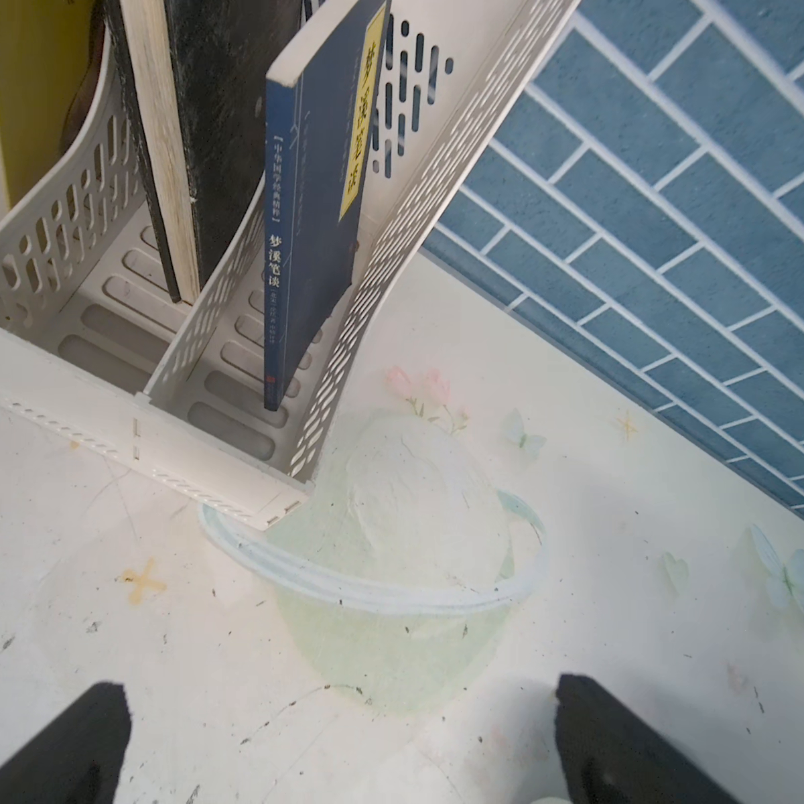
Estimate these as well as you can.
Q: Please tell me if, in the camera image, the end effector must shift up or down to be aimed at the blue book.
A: Up
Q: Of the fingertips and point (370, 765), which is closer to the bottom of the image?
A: Point (370, 765)
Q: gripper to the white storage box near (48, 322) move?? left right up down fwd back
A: Left 6.7 inches, up 0.9 inches, forward 7.9 inches
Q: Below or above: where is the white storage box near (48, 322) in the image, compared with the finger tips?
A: Above
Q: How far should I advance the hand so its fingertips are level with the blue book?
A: ~5.4 inches
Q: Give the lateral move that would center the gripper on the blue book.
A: Left 0.3 inches
